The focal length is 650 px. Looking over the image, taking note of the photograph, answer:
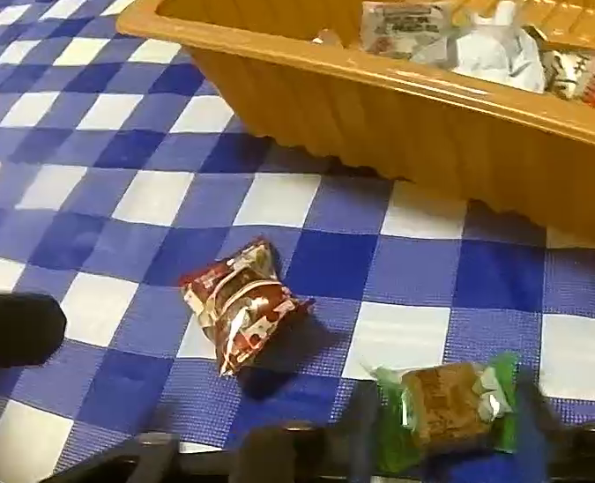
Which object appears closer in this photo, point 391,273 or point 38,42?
point 391,273

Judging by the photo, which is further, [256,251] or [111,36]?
[111,36]

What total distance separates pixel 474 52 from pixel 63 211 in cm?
17.8

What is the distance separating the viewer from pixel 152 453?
8.8 cm

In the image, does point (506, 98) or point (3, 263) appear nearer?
point (506, 98)

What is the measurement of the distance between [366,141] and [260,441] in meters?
0.152

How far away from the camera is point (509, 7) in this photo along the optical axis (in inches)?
10.83

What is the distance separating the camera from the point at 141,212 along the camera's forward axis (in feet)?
0.847

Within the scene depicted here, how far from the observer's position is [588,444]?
0.283 feet

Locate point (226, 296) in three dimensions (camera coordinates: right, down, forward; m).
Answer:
(-0.022, 0.016, 0.199)

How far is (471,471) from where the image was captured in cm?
15.1

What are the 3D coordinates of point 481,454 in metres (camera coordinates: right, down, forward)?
(0.043, 0.052, 0.150)

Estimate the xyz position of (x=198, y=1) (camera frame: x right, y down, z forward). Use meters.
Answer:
(-0.043, -0.095, 0.252)

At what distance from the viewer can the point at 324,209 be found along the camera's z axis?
0.236 meters

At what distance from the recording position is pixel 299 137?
251 millimetres

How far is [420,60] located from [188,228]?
0.111 m

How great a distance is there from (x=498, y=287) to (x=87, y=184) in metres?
0.178

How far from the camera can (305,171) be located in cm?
25.3

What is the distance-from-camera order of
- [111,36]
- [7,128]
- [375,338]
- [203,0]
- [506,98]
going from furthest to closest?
[111,36], [7,128], [203,0], [375,338], [506,98]

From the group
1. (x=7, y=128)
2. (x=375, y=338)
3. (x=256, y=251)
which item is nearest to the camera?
(x=375, y=338)

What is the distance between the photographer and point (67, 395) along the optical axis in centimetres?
20.3

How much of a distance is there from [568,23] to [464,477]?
0.241 m

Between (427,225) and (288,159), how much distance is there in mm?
67
